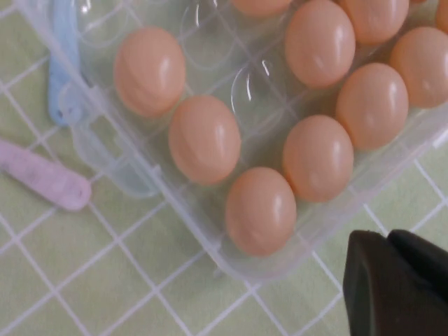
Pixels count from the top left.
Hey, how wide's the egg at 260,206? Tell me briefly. To grasp the egg at 260,206, the gripper must open about 4.2 cm.
